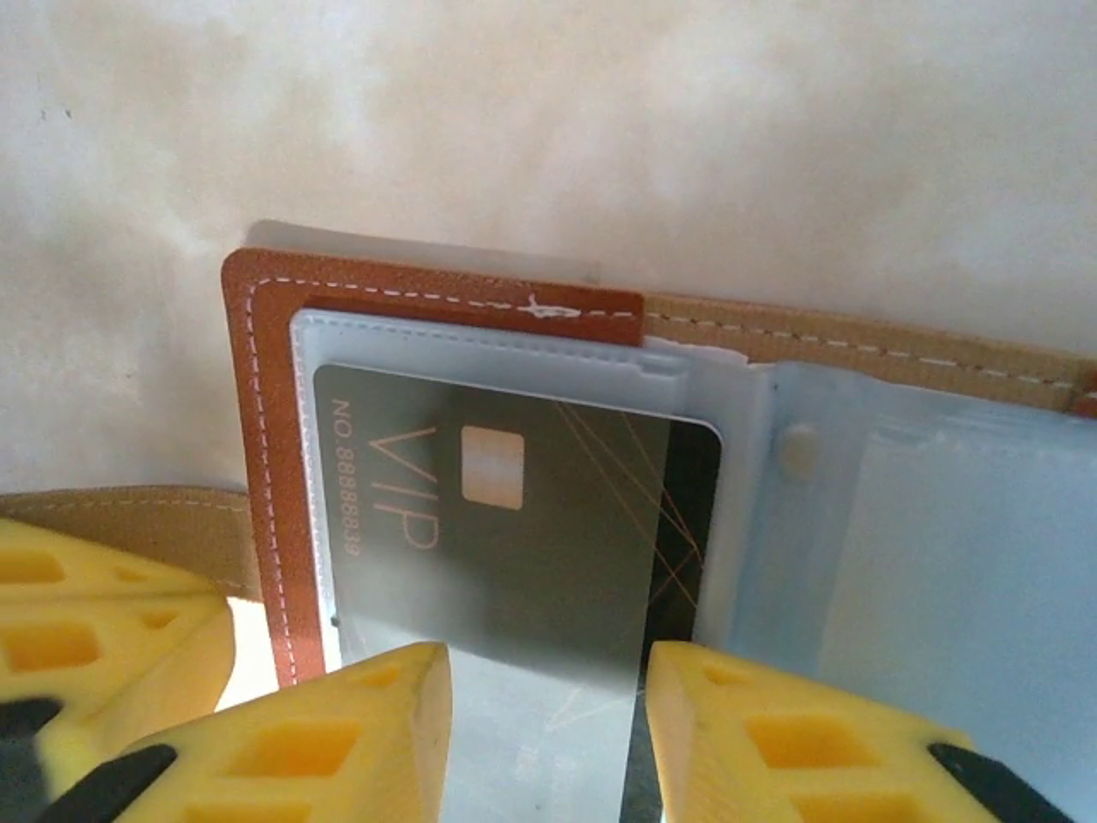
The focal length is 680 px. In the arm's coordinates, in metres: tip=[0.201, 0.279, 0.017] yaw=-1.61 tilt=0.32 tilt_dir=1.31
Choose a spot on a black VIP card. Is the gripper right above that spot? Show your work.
Black VIP card: pixel (520, 530)
Spot straight below the gripper: (562, 652)
Error right in the image ≈ -0.007 m
Error up in the image ≈ 0.020 m
Image right, in the arm's axes = (cos(yaw), sin(yaw)) = (cos(-1.61), sin(-1.61)) = (-0.039, -0.999)
Image up, in the arm's axes = (-sin(yaw), cos(yaw)) = (0.999, -0.039)
Move = error right × image right + error up × image up = -0.007 × (-0.039, -0.999) + 0.020 × (0.999, -0.039) = (0.020, 0.006) m
Target = tip + move = (0.201, 0.279) + (0.020, 0.006) = (0.221, 0.285) m
Length of the move = √(0.020² + 0.006²) = 0.021 m
Lined up (within 0.02 m)? 0.021 ≥ 0.02, so no
